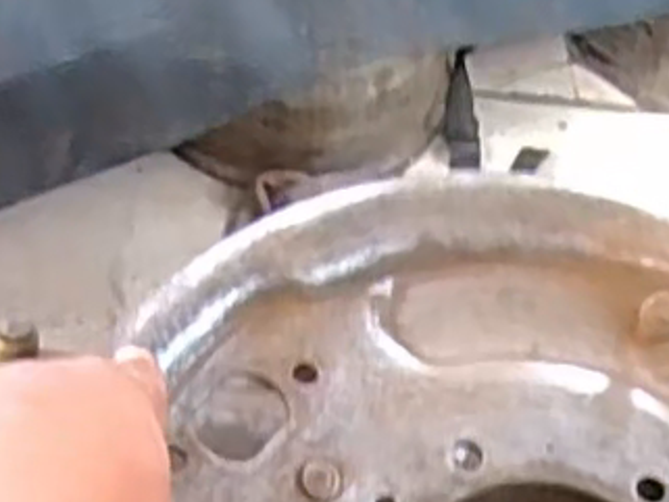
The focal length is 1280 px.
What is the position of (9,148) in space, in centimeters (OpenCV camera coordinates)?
(-20.1, -6.3, 78.8)

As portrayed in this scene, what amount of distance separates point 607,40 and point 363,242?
2.127 feet

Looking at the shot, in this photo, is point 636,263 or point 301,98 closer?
point 636,263

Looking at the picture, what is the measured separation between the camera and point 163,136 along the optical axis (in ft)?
2.66

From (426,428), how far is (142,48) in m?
0.47

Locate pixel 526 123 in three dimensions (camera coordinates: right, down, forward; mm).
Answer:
(141, -94, 954)

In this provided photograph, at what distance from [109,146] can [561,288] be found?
44.0 centimetres

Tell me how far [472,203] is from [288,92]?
415mm

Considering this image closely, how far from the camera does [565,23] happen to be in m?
0.92

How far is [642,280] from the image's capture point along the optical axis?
426 mm

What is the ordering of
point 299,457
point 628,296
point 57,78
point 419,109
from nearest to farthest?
1. point 299,457
2. point 628,296
3. point 57,78
4. point 419,109

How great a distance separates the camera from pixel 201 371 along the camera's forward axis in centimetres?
39.4

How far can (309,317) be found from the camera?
409 millimetres

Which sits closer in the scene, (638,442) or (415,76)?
(638,442)

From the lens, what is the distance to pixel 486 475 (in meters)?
0.39

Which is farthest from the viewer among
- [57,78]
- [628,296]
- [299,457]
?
[57,78]

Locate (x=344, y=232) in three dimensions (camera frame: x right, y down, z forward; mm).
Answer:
(3, -6, 415)

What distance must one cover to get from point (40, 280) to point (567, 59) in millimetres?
434

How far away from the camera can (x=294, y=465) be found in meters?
0.38

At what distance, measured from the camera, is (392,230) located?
0.42 m

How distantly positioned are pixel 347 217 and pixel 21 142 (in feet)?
1.39

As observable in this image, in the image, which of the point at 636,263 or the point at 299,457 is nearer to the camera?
the point at 299,457

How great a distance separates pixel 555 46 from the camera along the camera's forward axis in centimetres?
100.4
